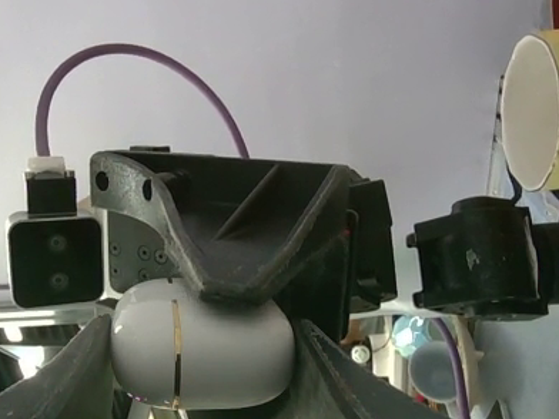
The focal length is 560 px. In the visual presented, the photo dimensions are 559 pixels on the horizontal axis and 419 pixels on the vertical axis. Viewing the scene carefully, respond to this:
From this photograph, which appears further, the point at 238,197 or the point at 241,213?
the point at 238,197

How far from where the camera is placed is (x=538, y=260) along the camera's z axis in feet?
1.382

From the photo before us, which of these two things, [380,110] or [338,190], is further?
[380,110]

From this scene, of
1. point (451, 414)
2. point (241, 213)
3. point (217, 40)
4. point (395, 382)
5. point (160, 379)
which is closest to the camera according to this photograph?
point (160, 379)

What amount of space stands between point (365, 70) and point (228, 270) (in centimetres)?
59.8

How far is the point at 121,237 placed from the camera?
0.749ft

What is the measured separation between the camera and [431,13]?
2.162ft

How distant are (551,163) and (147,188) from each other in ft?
0.701

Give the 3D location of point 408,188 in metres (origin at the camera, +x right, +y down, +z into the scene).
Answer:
(0.169, -0.026, 0.767)

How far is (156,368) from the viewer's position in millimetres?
122

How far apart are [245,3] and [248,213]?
534 millimetres

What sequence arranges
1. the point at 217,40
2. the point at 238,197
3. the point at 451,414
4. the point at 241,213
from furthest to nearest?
the point at 451,414, the point at 217,40, the point at 238,197, the point at 241,213

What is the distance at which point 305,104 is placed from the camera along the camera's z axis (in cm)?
70.7

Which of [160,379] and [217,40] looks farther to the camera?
[217,40]

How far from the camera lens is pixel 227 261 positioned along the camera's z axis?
13.3 cm

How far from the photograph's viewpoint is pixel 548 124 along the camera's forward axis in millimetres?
307

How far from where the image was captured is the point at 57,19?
64.2 centimetres

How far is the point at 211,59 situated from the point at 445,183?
0.343 m

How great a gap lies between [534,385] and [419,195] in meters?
0.270

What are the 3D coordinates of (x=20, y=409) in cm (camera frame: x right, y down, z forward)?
(-3.9, 3.0, 7.8)

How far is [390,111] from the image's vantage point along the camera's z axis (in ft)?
2.343

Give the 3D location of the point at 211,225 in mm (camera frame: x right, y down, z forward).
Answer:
(-20, 5, 165)

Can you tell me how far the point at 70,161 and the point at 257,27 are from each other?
0.302 metres
